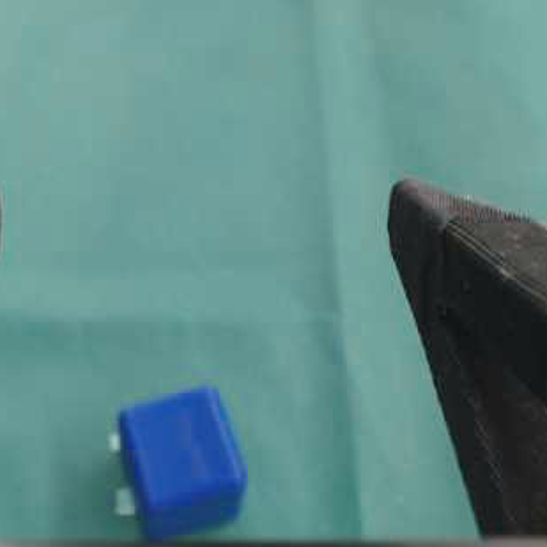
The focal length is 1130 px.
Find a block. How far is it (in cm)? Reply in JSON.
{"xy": [183, 461], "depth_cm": 38.8}
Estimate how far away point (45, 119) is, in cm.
53.0
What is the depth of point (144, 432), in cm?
39.4
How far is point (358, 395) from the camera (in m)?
0.45
